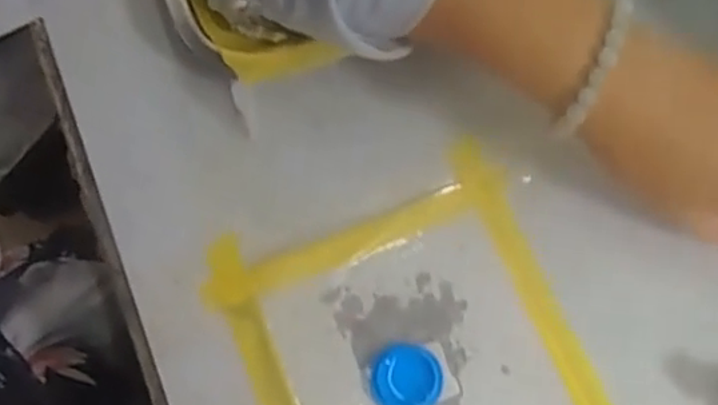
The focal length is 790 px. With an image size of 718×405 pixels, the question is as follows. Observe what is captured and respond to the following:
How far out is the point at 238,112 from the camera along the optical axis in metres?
0.37

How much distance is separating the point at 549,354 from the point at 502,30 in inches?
5.41

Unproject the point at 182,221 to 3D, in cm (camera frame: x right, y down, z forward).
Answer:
(-8.1, 0.9, 36.1)

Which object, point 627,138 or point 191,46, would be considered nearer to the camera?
point 627,138

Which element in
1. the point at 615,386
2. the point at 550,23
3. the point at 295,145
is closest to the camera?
the point at 550,23

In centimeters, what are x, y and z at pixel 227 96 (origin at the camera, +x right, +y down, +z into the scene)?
(-6.3, -5.1, 38.1)

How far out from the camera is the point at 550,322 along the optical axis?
0.34 m

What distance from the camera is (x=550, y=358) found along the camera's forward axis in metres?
0.33

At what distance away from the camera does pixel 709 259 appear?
34.3 cm

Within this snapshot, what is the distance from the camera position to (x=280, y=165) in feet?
1.21

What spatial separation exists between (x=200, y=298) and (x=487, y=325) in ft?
0.41

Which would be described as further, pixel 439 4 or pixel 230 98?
pixel 230 98

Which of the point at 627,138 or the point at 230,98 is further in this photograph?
the point at 230,98

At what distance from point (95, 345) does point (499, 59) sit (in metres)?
0.30

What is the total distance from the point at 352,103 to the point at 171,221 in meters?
0.10

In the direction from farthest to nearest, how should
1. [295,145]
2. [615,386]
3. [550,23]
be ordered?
[295,145] > [615,386] > [550,23]

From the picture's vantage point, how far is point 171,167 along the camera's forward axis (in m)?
0.37

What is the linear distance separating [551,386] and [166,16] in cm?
25.2

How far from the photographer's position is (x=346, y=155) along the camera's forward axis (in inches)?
14.45

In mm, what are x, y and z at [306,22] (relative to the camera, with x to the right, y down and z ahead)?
(-20, -68, 299)

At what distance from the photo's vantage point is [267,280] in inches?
13.80

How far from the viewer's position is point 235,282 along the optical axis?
351mm

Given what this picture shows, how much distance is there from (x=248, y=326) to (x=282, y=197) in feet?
0.20
